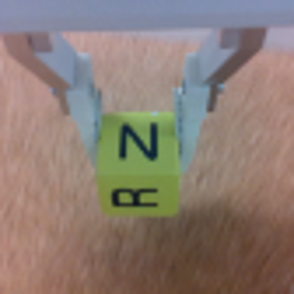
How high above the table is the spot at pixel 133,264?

0.0cm

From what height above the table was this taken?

19.0cm

